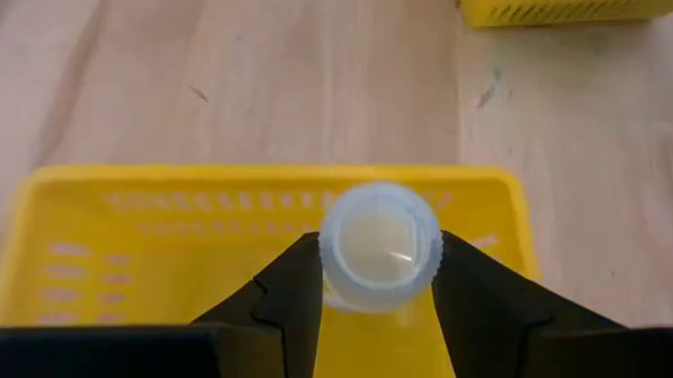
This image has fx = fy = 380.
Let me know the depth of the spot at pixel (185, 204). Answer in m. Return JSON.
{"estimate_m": 0.125}
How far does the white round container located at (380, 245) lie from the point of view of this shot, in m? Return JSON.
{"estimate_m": 0.094}
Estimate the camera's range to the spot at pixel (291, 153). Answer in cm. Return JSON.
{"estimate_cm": 18.3}
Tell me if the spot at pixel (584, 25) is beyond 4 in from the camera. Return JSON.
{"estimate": true}
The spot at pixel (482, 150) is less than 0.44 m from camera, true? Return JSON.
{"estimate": true}
